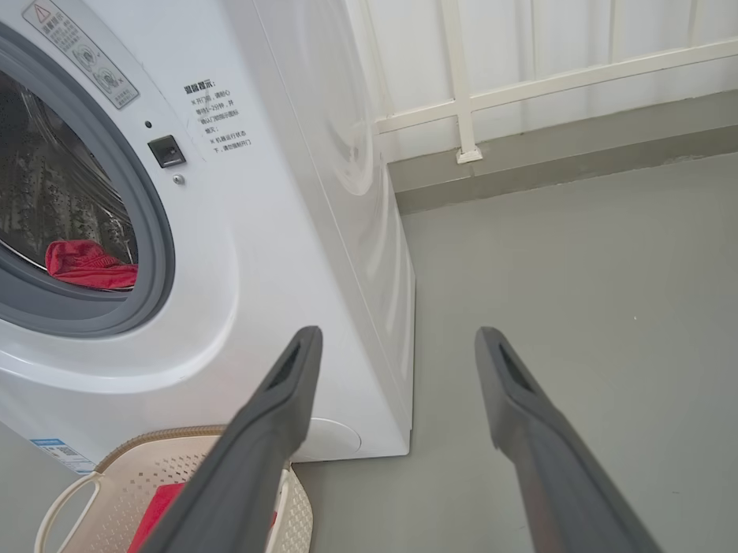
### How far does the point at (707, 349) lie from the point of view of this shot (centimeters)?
53

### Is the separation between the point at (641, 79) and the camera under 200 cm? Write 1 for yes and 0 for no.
1

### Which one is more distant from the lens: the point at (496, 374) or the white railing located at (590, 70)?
white railing located at (590, 70)

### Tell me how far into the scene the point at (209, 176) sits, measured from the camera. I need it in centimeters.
30

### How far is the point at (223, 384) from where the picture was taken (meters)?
0.46

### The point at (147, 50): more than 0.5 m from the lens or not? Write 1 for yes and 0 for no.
0

